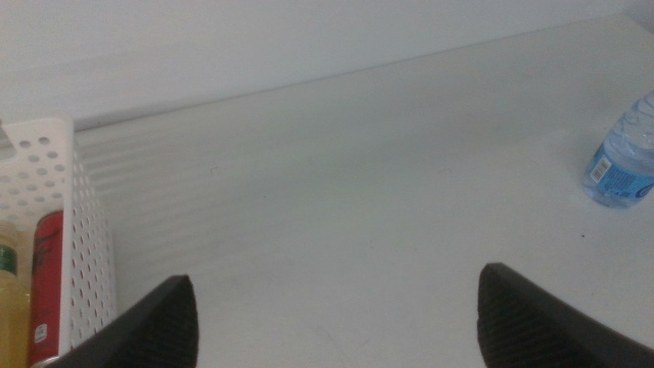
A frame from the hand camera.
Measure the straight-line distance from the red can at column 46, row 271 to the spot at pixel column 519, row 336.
0.405 m
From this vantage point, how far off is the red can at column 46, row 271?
0.391 m
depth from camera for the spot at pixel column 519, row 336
0.097 m
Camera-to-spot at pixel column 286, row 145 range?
0.584 m
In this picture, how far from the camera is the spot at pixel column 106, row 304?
0.398 m
